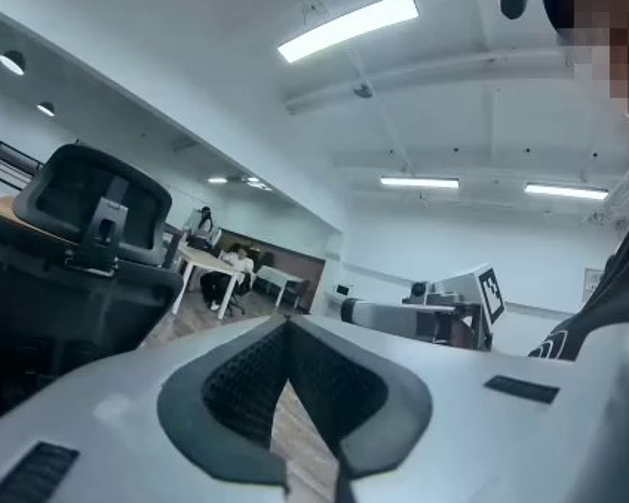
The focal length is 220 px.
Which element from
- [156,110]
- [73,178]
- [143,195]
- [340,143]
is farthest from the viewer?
[340,143]

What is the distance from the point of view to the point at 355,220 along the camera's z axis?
525.4 centimetres

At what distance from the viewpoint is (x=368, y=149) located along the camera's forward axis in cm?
371.8

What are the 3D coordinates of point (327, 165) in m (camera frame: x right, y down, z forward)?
(0.292, -1.755, 4.387)

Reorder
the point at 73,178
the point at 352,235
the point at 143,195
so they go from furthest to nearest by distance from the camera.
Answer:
the point at 352,235, the point at 143,195, the point at 73,178

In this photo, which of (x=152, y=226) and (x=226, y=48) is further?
(x=226, y=48)

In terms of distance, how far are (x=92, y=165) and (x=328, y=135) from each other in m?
3.919

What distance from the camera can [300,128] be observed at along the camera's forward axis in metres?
3.584

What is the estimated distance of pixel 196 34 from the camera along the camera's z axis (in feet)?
5.671

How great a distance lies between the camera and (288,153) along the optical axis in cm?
349.3

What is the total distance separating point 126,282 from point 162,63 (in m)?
2.767

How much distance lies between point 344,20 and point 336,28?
0.341 ft

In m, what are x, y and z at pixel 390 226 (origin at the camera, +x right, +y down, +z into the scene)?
(1.671, -0.514, 4.834)

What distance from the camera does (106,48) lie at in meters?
1.059

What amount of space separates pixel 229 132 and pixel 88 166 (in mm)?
2755

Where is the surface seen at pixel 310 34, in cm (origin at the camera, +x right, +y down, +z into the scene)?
(3.2, -162.4, 121.9)

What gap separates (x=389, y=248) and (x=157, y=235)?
4.738 meters

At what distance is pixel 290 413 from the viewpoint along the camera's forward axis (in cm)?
167.1

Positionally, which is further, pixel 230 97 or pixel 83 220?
pixel 230 97

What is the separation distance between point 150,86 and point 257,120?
1.587 meters

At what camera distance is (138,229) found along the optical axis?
16.54 inches

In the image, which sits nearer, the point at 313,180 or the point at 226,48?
the point at 226,48

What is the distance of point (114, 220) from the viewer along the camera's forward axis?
30.7 cm
